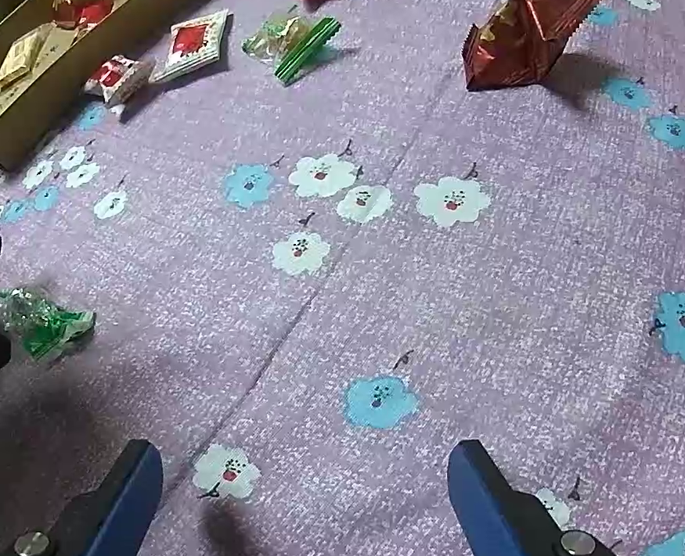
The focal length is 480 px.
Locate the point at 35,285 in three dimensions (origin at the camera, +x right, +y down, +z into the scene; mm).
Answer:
(-140, 1, 189)

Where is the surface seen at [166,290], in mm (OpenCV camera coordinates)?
(-65, 4, 169)

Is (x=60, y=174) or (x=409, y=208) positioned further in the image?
(x=60, y=174)

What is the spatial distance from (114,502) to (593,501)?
0.377ft

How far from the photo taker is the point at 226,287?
0.537ft

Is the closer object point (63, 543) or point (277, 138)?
point (63, 543)

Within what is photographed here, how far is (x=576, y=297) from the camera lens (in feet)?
0.439

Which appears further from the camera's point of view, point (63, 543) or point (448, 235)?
point (448, 235)

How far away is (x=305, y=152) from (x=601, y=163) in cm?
11.4

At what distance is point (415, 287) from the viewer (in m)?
0.148

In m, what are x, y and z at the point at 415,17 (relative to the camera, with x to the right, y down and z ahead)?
(0.040, -0.136, 0.224)

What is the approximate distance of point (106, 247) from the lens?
0.189m

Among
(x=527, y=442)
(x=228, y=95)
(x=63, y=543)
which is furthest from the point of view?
(x=228, y=95)

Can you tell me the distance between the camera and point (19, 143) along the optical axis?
0.806 ft

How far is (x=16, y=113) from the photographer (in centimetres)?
23.3

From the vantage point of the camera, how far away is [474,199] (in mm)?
159

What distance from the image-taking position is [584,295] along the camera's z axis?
0.133 m

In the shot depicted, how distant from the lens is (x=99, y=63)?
266 millimetres

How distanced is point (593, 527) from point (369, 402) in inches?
2.85

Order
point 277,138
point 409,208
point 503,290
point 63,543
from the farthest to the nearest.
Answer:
point 277,138, point 409,208, point 503,290, point 63,543

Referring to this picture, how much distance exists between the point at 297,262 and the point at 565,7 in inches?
5.79

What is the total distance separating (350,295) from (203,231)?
0.067m

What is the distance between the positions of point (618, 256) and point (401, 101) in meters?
0.107
